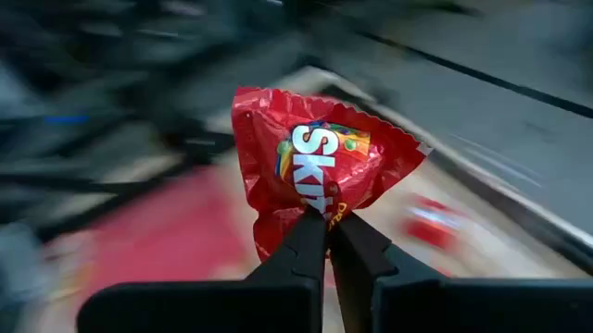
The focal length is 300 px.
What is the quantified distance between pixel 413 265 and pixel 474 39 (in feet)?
9.36

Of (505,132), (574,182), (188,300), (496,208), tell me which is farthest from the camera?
(505,132)

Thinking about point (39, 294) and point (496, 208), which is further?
point (39, 294)

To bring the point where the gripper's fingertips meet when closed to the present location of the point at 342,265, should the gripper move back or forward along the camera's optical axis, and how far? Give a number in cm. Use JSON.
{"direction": "back", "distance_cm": 2.6}

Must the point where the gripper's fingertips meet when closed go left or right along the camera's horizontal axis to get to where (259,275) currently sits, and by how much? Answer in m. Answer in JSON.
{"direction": "left", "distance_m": 0.019}

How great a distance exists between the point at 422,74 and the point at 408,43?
1.907ft

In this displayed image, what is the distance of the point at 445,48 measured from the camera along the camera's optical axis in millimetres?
2390

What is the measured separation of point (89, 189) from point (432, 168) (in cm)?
66.0

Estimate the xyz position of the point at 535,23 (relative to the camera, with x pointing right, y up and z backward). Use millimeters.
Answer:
(1768, 1088, -2266)

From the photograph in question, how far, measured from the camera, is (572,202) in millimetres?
1240

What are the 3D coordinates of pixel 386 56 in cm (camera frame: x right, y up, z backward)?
(72.0, 93.8, -256.3)

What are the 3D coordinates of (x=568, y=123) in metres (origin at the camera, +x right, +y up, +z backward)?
(1.360, 0.220, -1.525)

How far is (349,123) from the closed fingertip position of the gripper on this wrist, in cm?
3.5

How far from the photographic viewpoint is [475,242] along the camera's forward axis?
0.38 meters

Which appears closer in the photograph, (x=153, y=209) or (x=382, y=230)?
(x=382, y=230)

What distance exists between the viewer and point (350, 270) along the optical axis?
2.94 inches

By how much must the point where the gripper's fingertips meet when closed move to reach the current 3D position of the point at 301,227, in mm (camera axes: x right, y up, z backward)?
(-11, 1, 24)

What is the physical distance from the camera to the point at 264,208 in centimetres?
11.0

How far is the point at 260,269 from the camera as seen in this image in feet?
0.20

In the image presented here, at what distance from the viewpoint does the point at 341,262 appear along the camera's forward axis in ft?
0.28

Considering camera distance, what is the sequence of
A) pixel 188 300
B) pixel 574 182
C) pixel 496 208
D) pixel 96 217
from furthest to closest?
pixel 574 182 → pixel 96 217 → pixel 496 208 → pixel 188 300

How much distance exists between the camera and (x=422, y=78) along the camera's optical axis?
2181 millimetres

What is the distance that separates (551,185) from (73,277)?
5.613ft

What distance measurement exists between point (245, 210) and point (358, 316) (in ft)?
1.64

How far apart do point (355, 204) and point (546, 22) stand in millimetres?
2988

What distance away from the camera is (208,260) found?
19.46 inches

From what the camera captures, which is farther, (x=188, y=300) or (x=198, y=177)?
(x=198, y=177)
